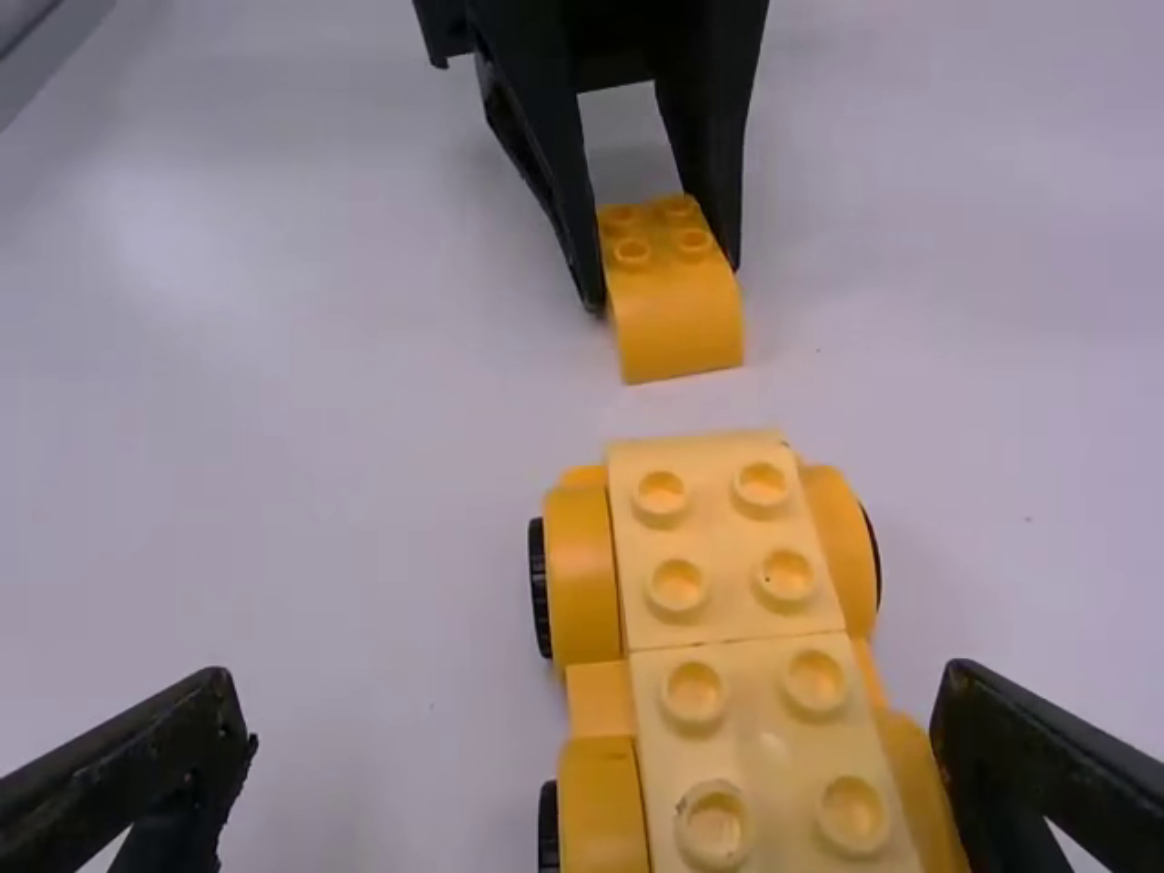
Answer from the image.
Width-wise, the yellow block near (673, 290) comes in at 3.3 centimeters.
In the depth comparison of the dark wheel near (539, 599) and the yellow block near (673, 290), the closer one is the dark wheel.
